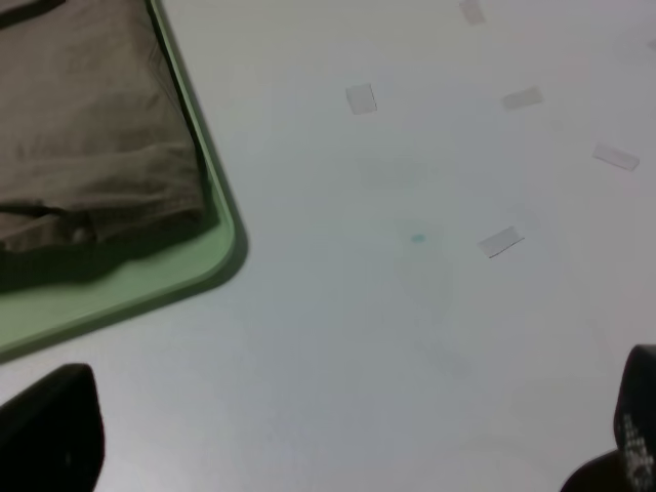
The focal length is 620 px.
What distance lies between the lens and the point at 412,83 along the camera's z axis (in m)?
0.468

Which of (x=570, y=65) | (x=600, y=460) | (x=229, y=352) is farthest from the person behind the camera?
(x=570, y=65)

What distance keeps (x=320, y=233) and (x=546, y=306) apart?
0.478 ft

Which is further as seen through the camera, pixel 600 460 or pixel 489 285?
pixel 489 285

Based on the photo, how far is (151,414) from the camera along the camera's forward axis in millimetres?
354

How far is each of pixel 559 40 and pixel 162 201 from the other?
0.318m

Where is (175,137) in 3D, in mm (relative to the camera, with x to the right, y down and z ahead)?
(-99, -69, 412)

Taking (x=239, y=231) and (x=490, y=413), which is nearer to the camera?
(x=490, y=413)

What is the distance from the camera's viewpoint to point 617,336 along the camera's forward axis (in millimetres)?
353

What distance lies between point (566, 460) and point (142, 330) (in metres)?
0.249

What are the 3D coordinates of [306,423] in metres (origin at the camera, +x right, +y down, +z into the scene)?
(-0.011, 0.100, 0.344)

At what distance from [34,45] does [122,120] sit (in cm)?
11.6

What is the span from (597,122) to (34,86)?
1.265ft

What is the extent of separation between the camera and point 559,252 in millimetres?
384

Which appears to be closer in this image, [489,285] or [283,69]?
[489,285]

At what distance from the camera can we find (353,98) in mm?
465

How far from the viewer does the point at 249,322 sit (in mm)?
379

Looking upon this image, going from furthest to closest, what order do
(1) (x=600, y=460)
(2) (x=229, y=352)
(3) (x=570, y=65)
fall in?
(3) (x=570, y=65), (2) (x=229, y=352), (1) (x=600, y=460)

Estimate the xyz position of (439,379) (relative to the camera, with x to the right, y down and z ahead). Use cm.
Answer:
(6.3, 7.7, 35.0)

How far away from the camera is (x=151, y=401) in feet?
1.177

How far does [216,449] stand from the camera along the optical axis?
34.1 centimetres

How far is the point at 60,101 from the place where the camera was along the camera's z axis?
416 mm
